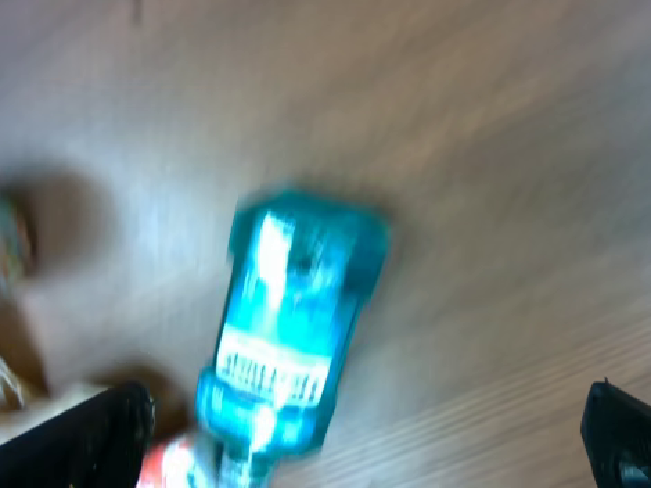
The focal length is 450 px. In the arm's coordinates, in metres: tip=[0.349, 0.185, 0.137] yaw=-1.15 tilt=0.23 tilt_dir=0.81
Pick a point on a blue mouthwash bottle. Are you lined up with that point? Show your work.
Blue mouthwash bottle: pixel (308, 240)
Spot straight below the gripper: (393, 242)
Gap right in the image ≈ -0.037 m
Gap up in the image ≈ 0.009 m
Image right, in the arm's axes = (cos(yaw), sin(yaw)) = (cos(-1.15), sin(-1.15)) = (0.408, -0.913)
Image up, in the arm's axes = (-sin(yaw), cos(yaw)) = (0.913, 0.408)
Move = gap right × image right + gap up × image up = -0.037 × (0.408, -0.913) + 0.009 × (0.913, 0.408) = (-0.007, 0.037) m
Target = tip + move = (0.349, 0.185) + (-0.007, 0.037) = (0.342, 0.222) m
Distance to move = √((-0.007)² + 0.037²) = 0.038 m
Lined up (within 0.02 m)? 0.038 ≥ 0.02, so no
